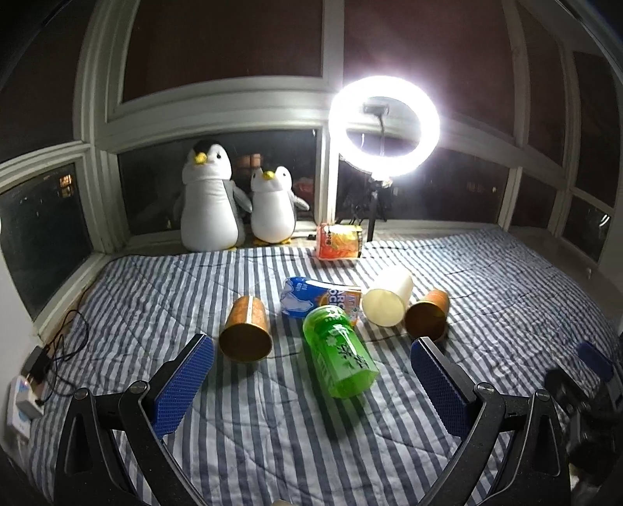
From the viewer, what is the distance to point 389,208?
2.368 feet

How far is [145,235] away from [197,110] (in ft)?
1.41

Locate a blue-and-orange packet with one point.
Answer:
[317, 301]

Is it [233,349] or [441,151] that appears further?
[441,151]

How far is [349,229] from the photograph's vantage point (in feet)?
1.68

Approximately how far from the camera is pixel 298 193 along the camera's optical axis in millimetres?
685

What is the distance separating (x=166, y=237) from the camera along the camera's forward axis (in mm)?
653

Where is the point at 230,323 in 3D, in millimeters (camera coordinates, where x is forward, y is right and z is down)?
(281, -102, 73)

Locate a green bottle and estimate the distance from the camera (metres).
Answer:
(339, 352), 0.258 metres

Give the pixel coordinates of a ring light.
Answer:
(384, 127)

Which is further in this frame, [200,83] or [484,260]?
[484,260]

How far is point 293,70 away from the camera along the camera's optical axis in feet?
1.55

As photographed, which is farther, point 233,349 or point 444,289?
point 444,289

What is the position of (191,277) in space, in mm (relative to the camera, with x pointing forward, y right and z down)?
(467, -258, 27)

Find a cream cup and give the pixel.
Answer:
(387, 301)

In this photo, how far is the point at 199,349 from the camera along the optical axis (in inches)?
3.81

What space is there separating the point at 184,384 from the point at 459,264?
24.99 inches

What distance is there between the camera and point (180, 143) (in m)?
0.53

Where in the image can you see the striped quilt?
(272, 435)

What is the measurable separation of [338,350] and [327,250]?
0.919ft

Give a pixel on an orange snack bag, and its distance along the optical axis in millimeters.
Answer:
[339, 241], 504 millimeters

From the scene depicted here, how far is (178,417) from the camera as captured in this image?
69 mm

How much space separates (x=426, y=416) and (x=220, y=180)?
60.0 cm
